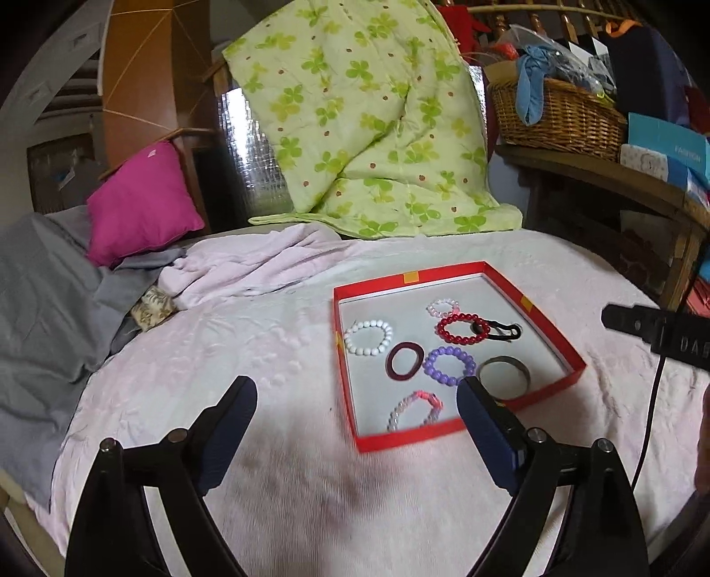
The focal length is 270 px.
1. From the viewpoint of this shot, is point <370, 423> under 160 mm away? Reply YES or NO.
NO
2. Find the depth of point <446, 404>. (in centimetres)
24.8
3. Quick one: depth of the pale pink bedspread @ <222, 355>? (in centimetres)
36.3
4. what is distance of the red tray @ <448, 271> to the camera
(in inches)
17.0
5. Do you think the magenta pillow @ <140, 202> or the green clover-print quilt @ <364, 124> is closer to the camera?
magenta pillow
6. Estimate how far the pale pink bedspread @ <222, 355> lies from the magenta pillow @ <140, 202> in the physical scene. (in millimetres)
573
